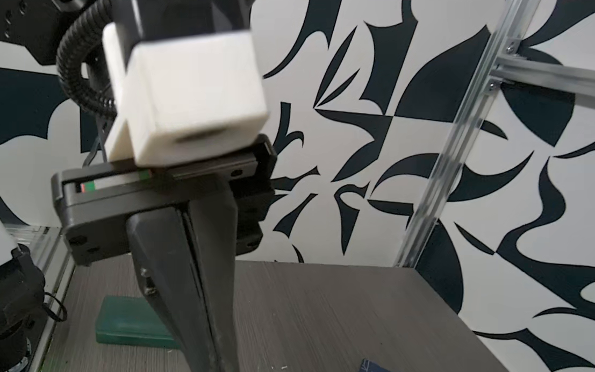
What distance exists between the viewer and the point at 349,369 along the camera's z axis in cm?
56.0

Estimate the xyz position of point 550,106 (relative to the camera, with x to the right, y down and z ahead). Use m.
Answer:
(0.379, -0.114, 0.710)

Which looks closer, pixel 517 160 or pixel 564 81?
pixel 564 81

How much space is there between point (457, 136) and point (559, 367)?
398mm

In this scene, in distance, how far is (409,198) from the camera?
0.88 metres

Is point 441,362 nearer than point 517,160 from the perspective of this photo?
Yes

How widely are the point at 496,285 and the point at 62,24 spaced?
0.78m

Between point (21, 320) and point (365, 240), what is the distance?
0.71m

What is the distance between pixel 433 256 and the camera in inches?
34.75

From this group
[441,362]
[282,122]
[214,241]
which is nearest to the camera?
[214,241]

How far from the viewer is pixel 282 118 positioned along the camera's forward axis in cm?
71.3

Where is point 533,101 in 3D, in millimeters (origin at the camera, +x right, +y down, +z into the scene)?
(370, -127, 735)

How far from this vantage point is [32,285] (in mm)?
340

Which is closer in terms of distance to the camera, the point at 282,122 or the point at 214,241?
the point at 214,241

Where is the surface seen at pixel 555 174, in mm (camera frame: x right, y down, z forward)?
(380, -12, 692)

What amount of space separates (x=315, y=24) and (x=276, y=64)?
8.7cm

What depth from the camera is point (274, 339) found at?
1.845 ft

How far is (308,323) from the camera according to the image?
2.021 feet

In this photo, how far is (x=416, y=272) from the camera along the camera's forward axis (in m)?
0.87

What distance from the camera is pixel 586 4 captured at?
0.68 m

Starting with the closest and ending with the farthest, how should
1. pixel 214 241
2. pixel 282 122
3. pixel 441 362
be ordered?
pixel 214 241
pixel 441 362
pixel 282 122

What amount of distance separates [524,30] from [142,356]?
0.81 m

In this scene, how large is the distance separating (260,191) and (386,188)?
70.2 cm
